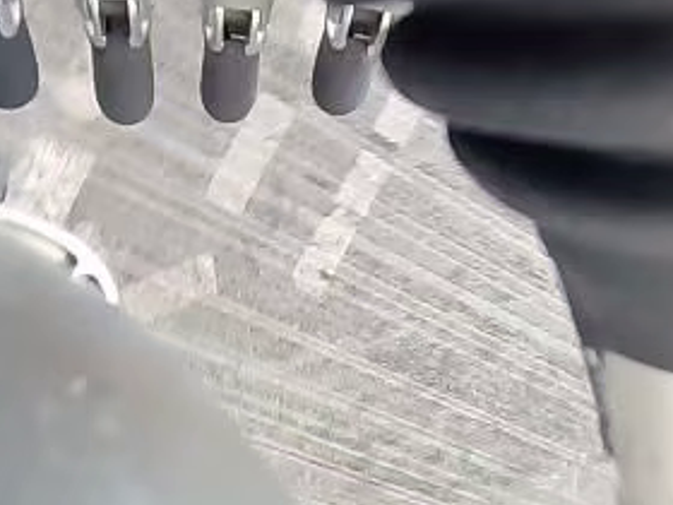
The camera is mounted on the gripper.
> How far from the camera would you say the surface at (167, 97) is, in cm?
59.5
> Give me the depth of the surface at (650, 75). Use cm.
5.7
> Is the surface at (258, 164) less than 100cm out from the lens? True or false?
true
